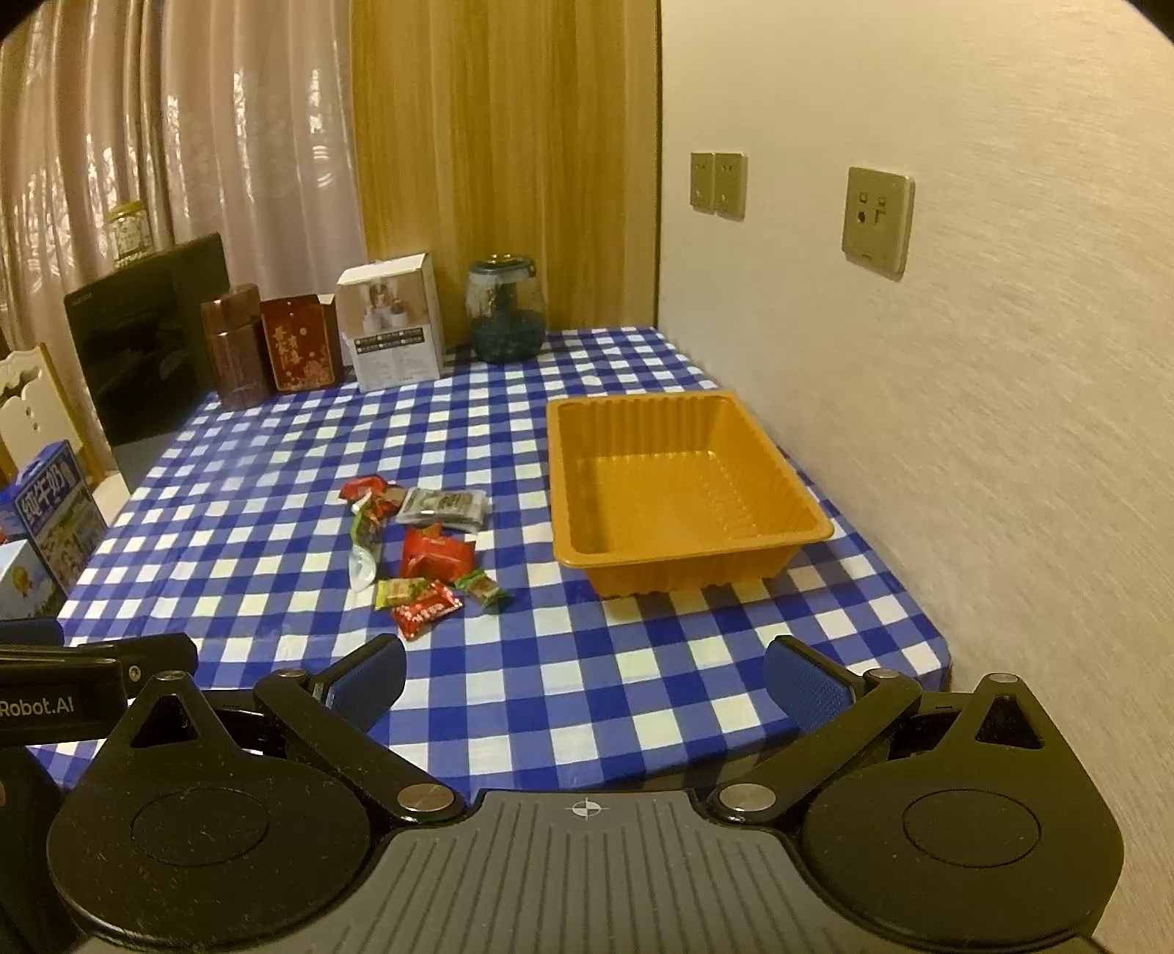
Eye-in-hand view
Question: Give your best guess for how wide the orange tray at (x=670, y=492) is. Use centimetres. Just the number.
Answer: 21.4

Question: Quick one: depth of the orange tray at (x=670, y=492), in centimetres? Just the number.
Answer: 56.0

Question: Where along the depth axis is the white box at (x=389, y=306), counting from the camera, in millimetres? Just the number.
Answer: 740

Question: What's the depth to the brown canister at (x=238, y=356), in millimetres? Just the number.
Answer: 743

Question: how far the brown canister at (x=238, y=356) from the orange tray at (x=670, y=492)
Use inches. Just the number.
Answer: 27.8

